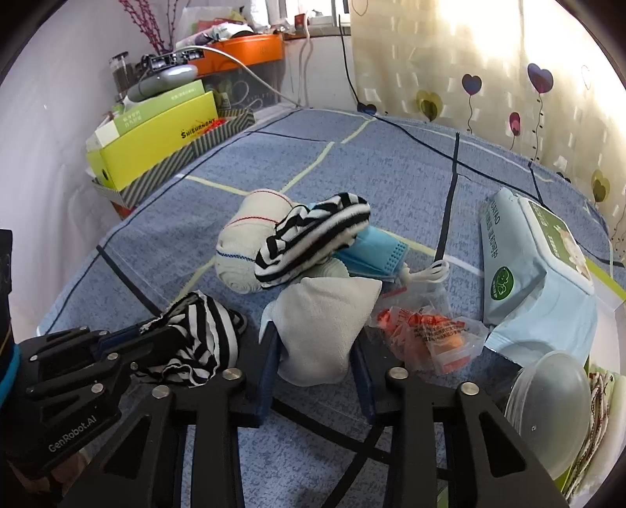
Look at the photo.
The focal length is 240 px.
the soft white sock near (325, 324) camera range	96mm
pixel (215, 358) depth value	118mm
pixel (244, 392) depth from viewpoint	71mm
